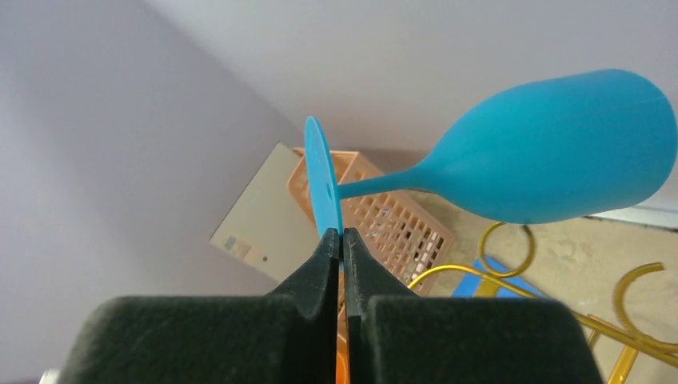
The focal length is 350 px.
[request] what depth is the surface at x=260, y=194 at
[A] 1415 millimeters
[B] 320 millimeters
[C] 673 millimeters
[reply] C
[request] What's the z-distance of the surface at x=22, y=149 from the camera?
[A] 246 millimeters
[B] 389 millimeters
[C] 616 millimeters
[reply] C
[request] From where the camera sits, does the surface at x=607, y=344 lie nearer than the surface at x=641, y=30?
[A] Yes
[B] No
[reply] B
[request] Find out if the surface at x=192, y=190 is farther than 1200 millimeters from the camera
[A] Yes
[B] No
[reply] B
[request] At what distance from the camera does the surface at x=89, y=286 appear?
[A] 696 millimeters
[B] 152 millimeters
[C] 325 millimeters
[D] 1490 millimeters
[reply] A
